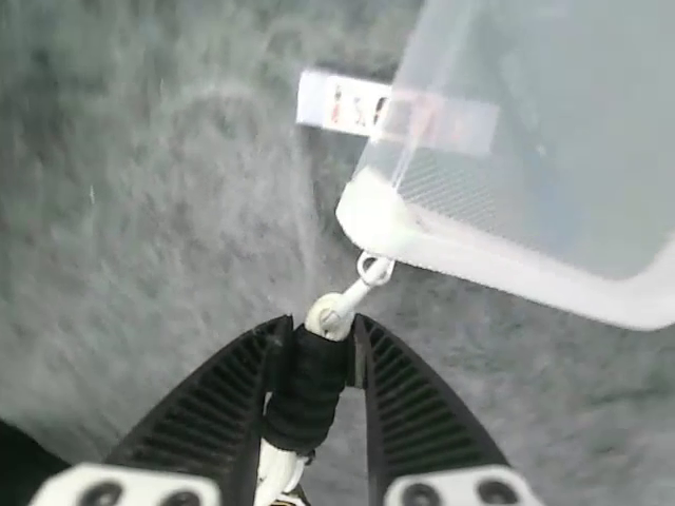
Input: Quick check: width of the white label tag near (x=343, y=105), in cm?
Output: 1.7
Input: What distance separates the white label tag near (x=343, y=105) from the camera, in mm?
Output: 155
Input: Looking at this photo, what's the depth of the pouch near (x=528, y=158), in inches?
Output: 6.4
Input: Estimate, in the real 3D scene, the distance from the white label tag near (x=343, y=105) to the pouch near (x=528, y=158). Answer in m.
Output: 0.065
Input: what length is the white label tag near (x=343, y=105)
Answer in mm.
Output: 66
